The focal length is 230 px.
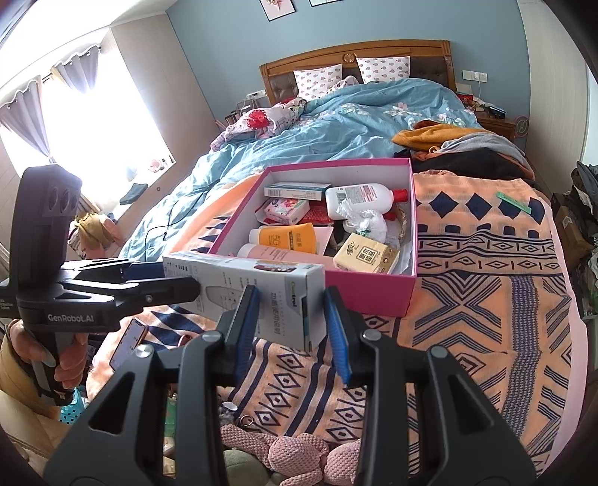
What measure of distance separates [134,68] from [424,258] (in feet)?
9.153

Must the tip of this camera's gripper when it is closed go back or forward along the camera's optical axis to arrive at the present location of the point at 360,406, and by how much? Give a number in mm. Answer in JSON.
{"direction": "forward", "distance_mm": 76}

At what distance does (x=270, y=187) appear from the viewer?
17.42 inches

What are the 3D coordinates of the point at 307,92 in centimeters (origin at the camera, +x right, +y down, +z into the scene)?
(15.1, -121.1, 169.9)

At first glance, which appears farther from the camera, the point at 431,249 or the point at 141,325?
the point at 141,325

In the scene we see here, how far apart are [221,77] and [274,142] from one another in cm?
193.4

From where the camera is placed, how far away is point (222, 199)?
0.654 m

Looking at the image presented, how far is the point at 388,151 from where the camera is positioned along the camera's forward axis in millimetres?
723

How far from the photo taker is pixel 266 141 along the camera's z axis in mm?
1080

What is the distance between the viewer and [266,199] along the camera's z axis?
483 mm

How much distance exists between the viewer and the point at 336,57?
151.2 centimetres

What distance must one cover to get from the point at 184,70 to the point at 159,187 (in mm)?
1497

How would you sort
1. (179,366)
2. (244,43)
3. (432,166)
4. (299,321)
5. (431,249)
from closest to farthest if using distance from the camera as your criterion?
(179,366)
(299,321)
(431,249)
(432,166)
(244,43)

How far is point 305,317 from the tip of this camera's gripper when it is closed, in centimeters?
2.0

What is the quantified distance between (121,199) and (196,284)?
2.518 meters

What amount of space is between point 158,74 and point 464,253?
2.895 metres

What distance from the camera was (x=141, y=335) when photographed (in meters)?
0.389

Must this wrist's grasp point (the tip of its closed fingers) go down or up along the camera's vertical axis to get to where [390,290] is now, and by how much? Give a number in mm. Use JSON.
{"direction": "down", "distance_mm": 27}

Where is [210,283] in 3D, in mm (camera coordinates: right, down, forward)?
(-53, 33, 146)

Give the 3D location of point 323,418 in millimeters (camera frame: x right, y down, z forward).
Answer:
(43, 233, 219)

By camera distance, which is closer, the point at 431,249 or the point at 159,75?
the point at 431,249

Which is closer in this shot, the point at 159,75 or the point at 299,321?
the point at 299,321

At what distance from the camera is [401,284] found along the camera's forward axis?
0.223 meters

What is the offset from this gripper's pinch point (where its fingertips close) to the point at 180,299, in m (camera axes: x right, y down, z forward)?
(-0.078, 0.009, 0.015)

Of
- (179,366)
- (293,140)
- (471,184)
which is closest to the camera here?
(179,366)

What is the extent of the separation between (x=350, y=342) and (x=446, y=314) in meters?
0.276

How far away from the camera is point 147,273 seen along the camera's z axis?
0.182 metres
